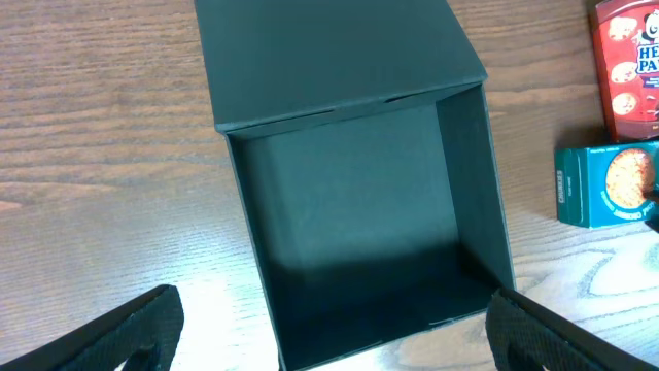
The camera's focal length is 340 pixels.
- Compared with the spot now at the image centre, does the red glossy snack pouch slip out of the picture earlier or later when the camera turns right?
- Later.
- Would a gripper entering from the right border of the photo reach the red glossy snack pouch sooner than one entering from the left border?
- Yes.
